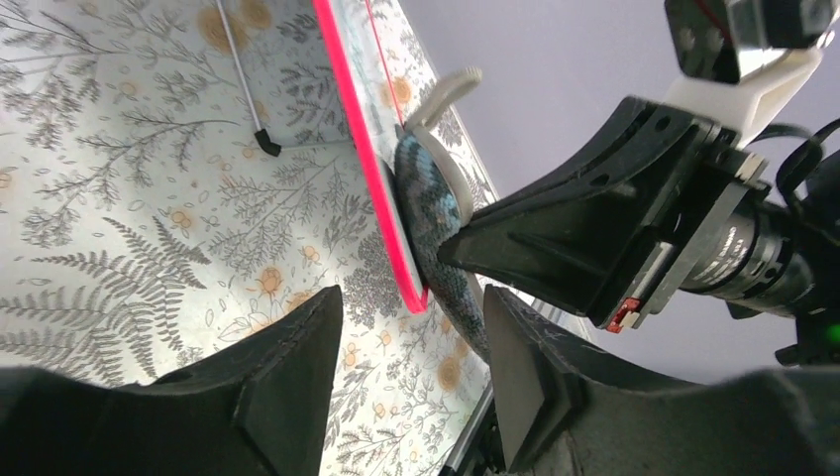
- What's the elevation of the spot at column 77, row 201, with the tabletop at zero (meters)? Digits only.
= 0.000
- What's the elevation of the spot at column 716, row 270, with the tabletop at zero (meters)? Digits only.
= 0.295
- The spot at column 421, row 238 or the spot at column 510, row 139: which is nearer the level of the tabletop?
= spot at column 510, row 139
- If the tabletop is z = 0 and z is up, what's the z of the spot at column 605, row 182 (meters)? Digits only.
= 0.267
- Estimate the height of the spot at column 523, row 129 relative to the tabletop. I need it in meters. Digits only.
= 0.045
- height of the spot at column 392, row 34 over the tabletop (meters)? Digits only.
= 0.000
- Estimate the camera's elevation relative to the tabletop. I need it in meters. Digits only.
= 0.334
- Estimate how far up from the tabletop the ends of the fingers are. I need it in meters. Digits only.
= 0.227
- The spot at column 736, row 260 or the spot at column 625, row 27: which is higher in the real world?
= spot at column 736, row 260
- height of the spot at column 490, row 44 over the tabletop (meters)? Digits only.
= 0.052
